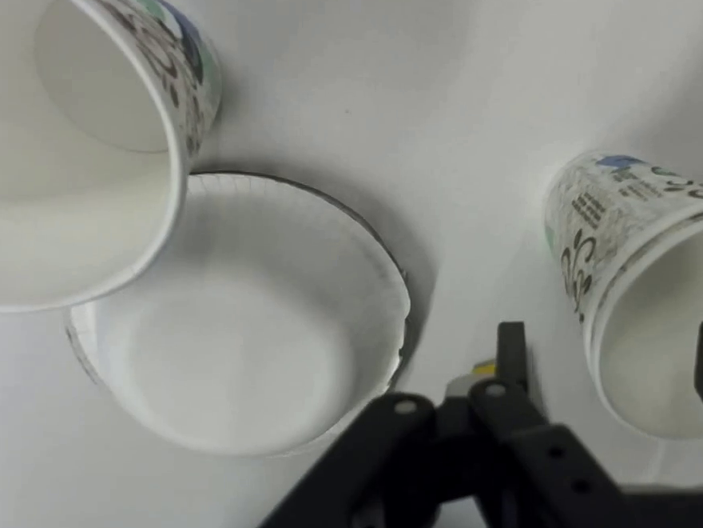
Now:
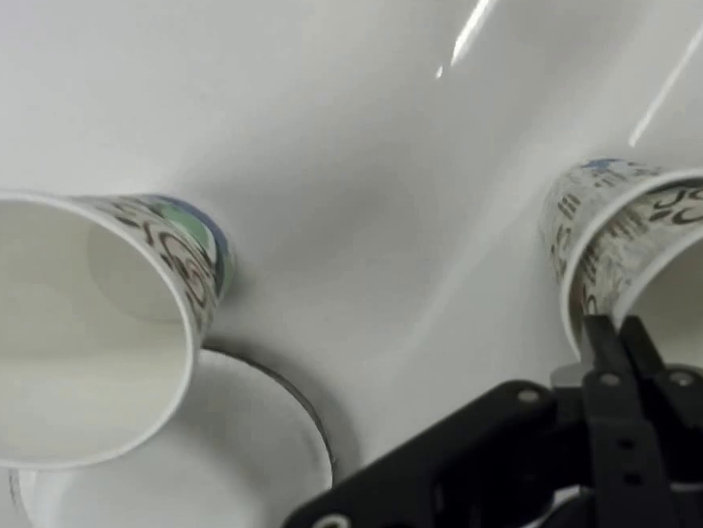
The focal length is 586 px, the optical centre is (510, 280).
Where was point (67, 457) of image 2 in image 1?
[80, 289]
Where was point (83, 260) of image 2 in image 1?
[44, 94]
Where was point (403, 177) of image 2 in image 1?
out of view
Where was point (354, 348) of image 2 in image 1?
[390, 141]
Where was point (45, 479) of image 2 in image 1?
[106, 345]
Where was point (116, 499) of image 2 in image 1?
[185, 350]
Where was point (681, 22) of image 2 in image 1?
out of view
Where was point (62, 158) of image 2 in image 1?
out of view
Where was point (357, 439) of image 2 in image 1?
[423, 248]
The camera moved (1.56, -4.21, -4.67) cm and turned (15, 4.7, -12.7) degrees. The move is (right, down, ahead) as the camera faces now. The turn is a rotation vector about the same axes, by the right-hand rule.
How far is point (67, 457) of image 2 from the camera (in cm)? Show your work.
In image 1: (80, 289)
Lens distortion: small
With the camera's turn undone = (80, 289) rotated by (-15, -4.7, 12.7) degrees = (-16, 340)
Parallax in y = 340 - 457 = -117 px
Pixels from centre = 340 - 280 = 60 px
Depth = (focal length × move down - pixels from centre × move ahead) / parallax = (586 × (-4.21) - 60 × (-4.67)) / (-117) = (-2467.06 - (-280.2)) / (-117) = -2186.86 / (-117) = 18.7 cm
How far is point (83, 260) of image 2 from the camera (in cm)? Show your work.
In image 1: (44, 94)
Lens distortion: small
With the camera's turn undone = (44, 94) rotated by (-15, -4.7, 12.7) degrees = (34, 145)
Parallax in y = 145 - 260 = -115 px
Pixels from centre = 145 - 280 = -135 px
Depth = (focal length × move down - pixels from centre × move ahead) / parallax = (586 × (-4.21) - (-135) × (-4.67)) / (-115) = (-2467.06 - 630.45) / (-115) = -3097.51 / (-115) = 26.9 cm
